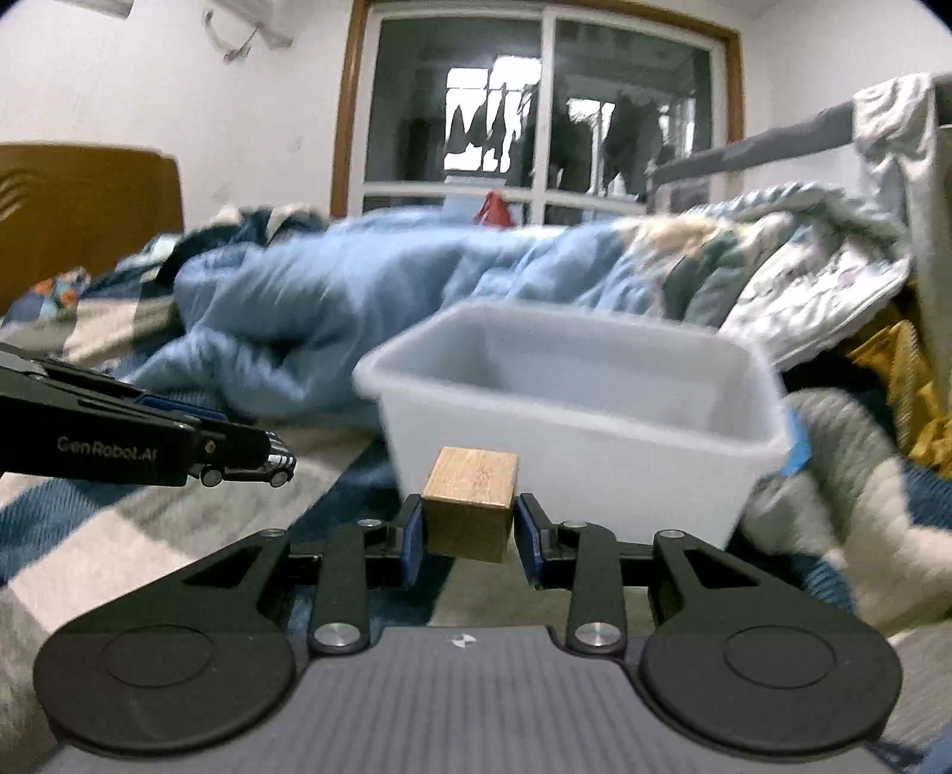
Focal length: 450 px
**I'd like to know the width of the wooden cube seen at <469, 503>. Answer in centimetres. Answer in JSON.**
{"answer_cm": 2.6}

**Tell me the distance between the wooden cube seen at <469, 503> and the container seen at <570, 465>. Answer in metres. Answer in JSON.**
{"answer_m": 0.128}

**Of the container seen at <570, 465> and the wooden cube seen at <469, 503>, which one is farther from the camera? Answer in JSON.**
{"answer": "container"}

